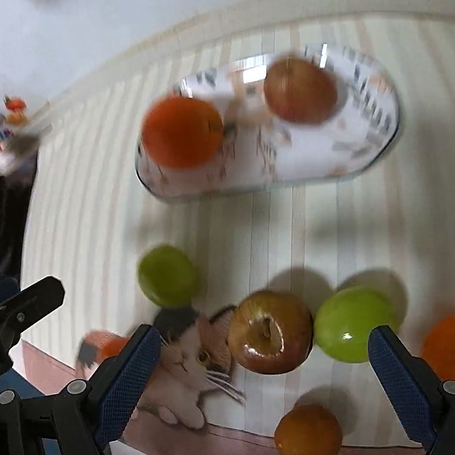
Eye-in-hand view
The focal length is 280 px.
[request] Putting the brown apple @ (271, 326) into the spot the small orange @ (182, 131) currently occupies means moving it which way in the image, right or left? Answer in JSON.
[reply] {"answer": "left"}
[request] Which way, left or right in the image, would the brown apple be shoved if the small orange @ (182, 131) were pushed straight into it? Answer in JSON.
[reply] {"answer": "right"}
[request] If a horizontal line sweeps down the photo from its top edge, which would it touch first, the small orange @ (182, 131) or the brown apple? Answer in JSON.
[reply] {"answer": "the small orange"}
